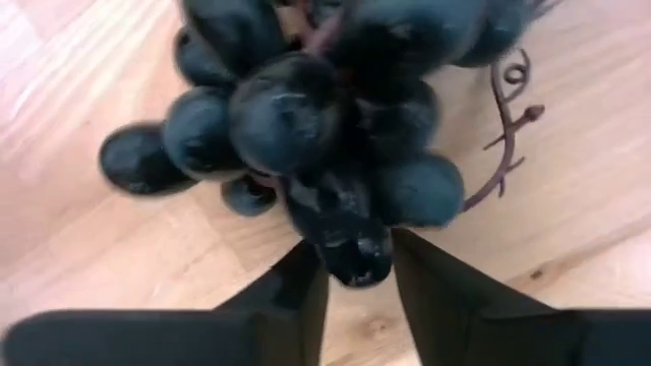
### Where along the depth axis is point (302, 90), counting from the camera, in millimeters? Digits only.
52

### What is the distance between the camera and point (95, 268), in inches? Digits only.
4.2

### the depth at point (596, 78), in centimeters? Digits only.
8.1

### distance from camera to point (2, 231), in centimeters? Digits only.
10.6

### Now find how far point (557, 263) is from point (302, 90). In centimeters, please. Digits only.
9.1

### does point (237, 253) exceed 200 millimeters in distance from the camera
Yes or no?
No

